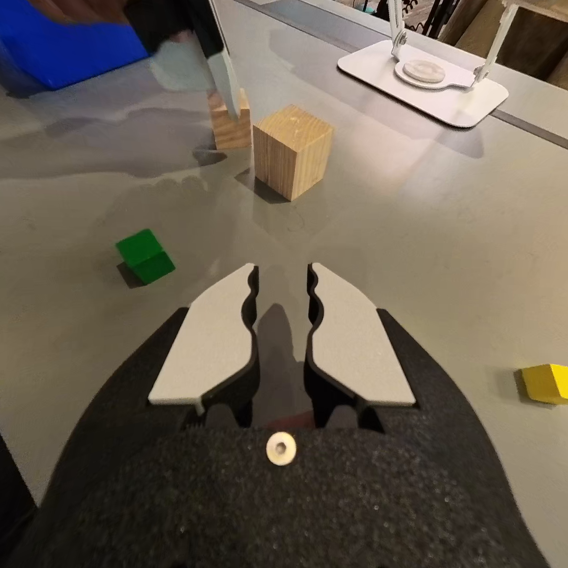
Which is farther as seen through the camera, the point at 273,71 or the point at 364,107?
the point at 273,71

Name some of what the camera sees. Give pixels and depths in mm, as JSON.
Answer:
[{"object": "white stand", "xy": [430, 83], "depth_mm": 345}]

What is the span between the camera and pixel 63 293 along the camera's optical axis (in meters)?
0.174

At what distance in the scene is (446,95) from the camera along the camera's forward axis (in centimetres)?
34.2

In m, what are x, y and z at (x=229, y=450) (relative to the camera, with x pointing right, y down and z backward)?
(-0.011, 0.034, -0.049)

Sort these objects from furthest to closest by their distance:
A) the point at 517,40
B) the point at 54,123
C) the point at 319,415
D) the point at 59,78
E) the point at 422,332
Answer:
the point at 517,40 → the point at 59,78 → the point at 54,123 → the point at 422,332 → the point at 319,415

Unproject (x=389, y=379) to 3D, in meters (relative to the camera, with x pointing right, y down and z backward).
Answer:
(0.030, 0.027, -0.067)

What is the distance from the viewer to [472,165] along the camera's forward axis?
27.5 centimetres

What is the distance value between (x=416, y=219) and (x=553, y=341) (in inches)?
5.48

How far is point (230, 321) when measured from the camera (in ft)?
0.283

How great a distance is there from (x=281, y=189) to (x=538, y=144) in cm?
34.7

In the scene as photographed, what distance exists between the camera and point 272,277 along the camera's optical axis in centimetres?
19.1

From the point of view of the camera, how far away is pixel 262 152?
0.701ft

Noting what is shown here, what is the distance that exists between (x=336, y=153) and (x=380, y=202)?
83 mm

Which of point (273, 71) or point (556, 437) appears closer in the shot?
point (556, 437)

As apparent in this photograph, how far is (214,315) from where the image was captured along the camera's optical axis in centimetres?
8.9

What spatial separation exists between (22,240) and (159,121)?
0.619 feet

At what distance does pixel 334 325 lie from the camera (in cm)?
8.6
